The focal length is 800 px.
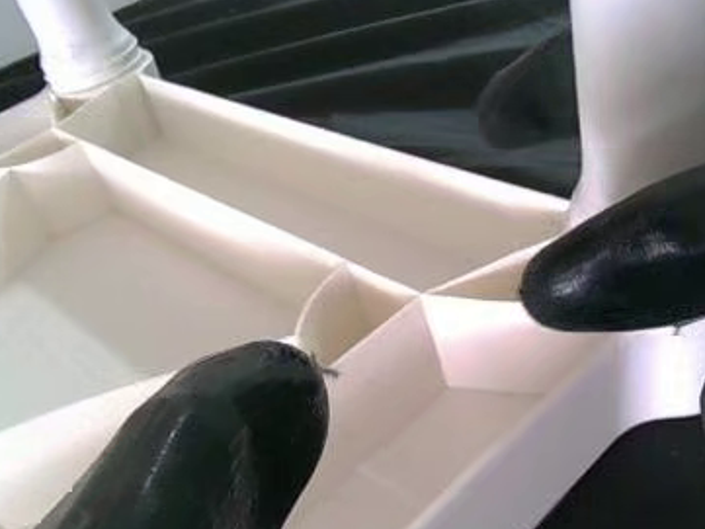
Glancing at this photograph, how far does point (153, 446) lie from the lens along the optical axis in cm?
7.1

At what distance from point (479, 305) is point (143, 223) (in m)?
0.180

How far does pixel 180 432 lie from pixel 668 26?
12.1 cm

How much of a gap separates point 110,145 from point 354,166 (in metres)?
0.152

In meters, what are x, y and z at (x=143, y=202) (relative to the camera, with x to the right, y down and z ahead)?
(-0.079, -0.023, 0.318)

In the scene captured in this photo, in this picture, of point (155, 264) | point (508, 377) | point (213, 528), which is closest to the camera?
point (213, 528)

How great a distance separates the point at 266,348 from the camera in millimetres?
92

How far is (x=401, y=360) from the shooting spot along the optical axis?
197 mm

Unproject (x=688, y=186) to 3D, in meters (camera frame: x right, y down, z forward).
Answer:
(0.060, -0.014, 0.136)

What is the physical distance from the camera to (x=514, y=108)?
0.208 metres

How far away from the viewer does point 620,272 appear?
5.49 inches

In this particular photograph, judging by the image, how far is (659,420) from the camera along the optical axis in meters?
0.194

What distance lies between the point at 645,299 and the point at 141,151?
29.8 cm

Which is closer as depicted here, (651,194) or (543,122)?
(651,194)

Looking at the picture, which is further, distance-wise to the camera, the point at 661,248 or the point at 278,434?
the point at 661,248

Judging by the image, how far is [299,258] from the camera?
23.9cm

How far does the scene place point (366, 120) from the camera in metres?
0.373

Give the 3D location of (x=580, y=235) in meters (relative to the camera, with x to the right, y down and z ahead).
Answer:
(0.044, -0.006, 0.148)

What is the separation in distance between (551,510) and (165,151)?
269 mm

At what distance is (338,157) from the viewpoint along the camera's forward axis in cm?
29.1

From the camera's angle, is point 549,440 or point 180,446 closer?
point 180,446

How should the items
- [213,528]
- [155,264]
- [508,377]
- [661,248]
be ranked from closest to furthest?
[213,528] → [661,248] → [508,377] → [155,264]
